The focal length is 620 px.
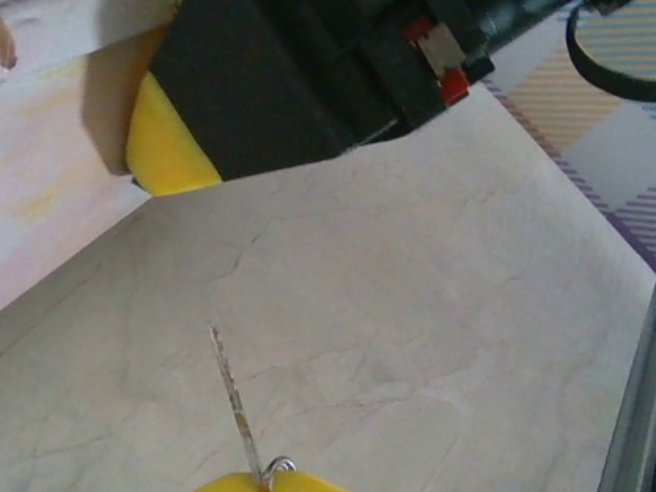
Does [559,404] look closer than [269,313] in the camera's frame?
No

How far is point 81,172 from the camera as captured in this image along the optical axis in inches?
6.80

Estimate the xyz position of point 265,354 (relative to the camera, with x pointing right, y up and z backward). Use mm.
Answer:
(-30, -51, -288)

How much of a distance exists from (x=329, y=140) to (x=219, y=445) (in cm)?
14.9

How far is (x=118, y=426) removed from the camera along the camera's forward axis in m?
0.224

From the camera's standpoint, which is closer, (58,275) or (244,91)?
(244,91)

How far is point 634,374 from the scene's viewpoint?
0.503 metres

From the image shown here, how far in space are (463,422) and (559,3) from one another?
0.815ft

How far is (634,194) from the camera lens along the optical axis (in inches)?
27.86

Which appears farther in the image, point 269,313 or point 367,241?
point 367,241

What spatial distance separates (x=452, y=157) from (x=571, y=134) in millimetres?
257

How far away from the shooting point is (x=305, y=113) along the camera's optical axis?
15.3cm

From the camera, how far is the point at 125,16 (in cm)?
14.9

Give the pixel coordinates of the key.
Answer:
(235, 409)

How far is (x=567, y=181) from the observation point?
65.3 centimetres

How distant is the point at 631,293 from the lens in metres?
0.589

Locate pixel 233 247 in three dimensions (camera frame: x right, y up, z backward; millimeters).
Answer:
(-49, -1, -315)

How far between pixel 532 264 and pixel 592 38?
1.007 feet
